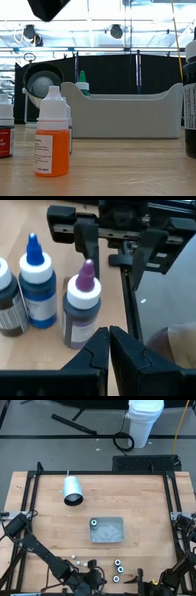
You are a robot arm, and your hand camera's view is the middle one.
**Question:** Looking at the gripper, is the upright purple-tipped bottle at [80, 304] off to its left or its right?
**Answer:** left

